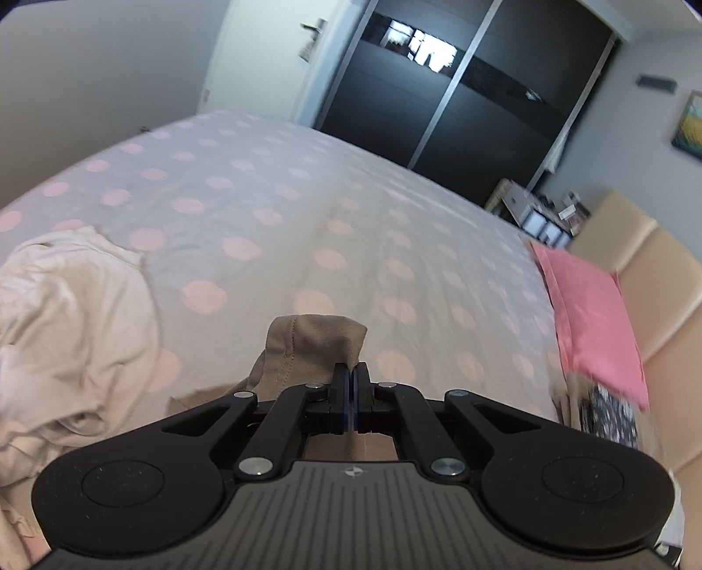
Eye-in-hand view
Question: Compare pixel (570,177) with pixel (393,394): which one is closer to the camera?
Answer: pixel (393,394)

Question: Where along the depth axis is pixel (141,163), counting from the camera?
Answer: around 26.2 in

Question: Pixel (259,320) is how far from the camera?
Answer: around 18.9 in

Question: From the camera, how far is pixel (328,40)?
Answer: around 69.7 in

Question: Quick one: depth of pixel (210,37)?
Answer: around 65.3 in

